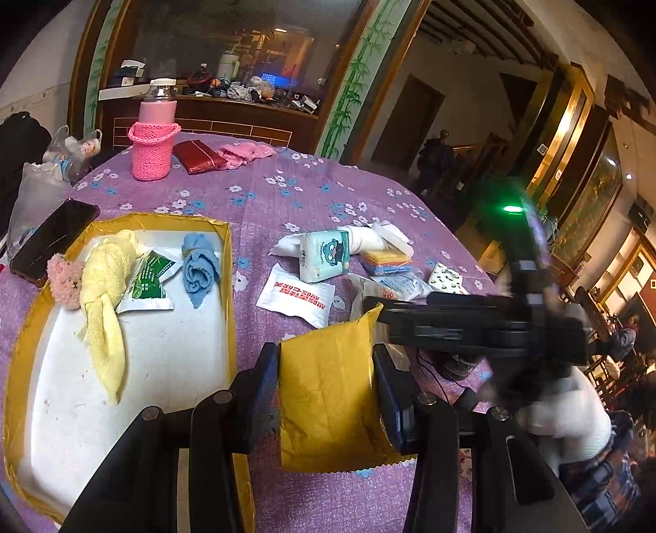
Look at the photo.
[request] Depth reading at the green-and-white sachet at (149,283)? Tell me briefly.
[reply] Looking through the camera, the green-and-white sachet at (149,283) is about 18.4 cm away.
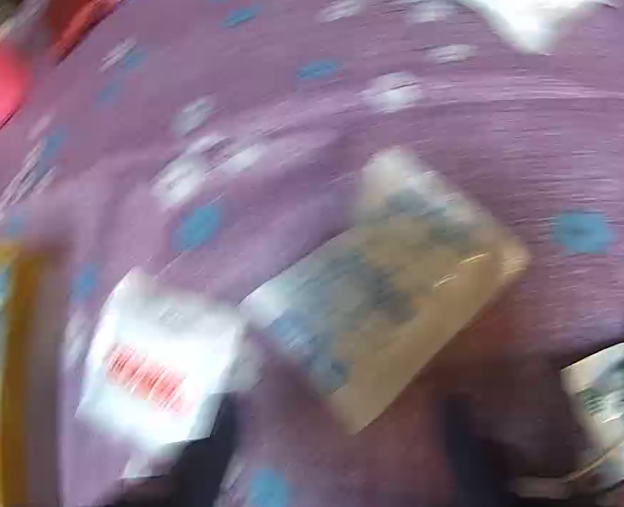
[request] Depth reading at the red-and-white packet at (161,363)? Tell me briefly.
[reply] Looking through the camera, the red-and-white packet at (161,363) is about 19.1 cm away.
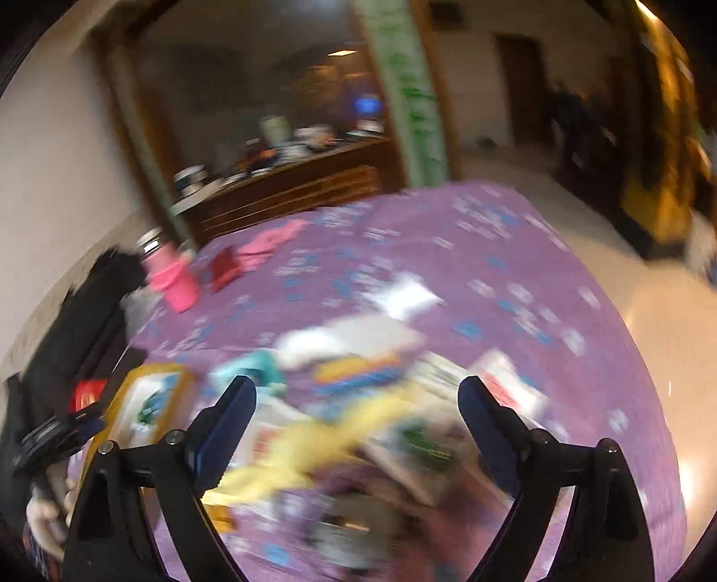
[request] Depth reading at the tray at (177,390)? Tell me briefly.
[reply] Looking through the camera, the tray at (177,390) is about 28.9 cm away.
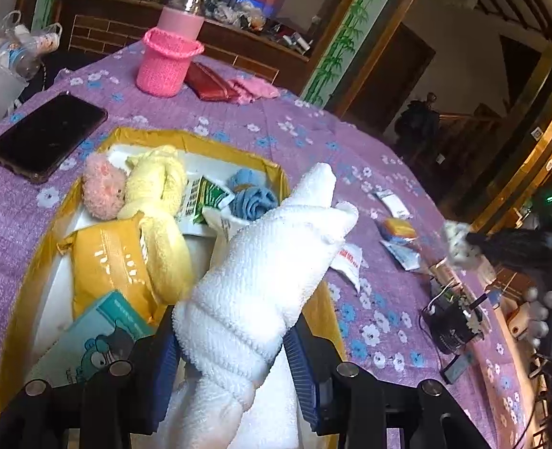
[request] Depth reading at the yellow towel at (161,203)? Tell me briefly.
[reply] Looking through the camera, the yellow towel at (161,203) is about 21.2 cm away.
